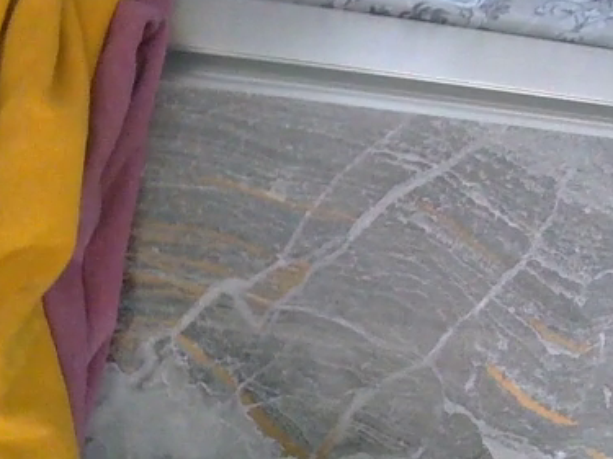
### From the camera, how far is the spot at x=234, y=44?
199 mm.

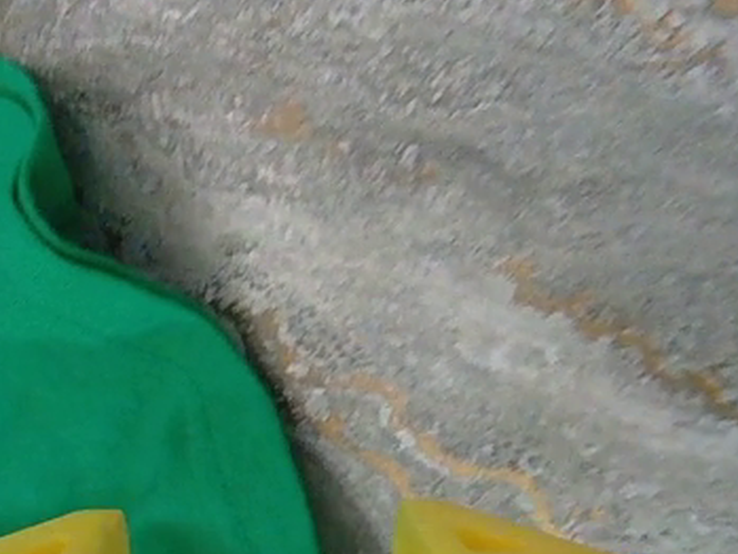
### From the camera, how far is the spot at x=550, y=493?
127 mm.

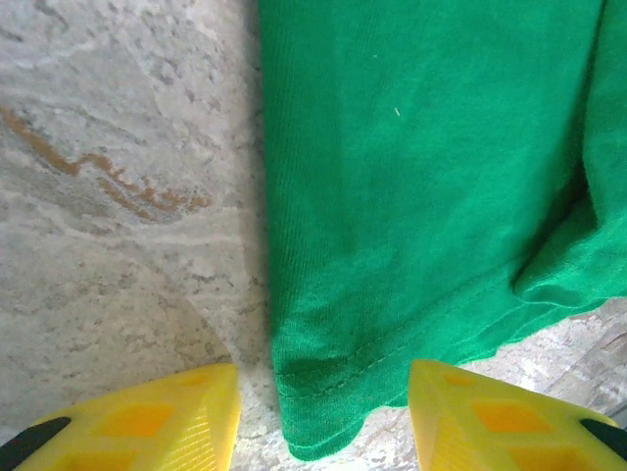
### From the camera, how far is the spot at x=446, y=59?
83 mm.

